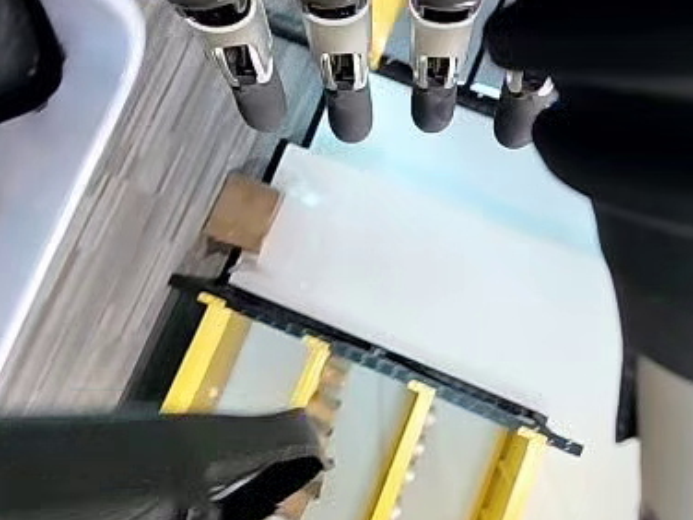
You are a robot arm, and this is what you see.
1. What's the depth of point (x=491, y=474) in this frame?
around 131 cm
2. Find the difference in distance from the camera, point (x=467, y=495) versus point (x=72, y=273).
around 24 cm
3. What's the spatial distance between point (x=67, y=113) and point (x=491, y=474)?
around 118 cm
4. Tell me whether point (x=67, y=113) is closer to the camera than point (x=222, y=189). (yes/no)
yes
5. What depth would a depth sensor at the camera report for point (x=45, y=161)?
around 45 cm
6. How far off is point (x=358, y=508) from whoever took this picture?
around 131 cm
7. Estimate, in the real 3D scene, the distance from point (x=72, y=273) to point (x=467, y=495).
around 95 cm
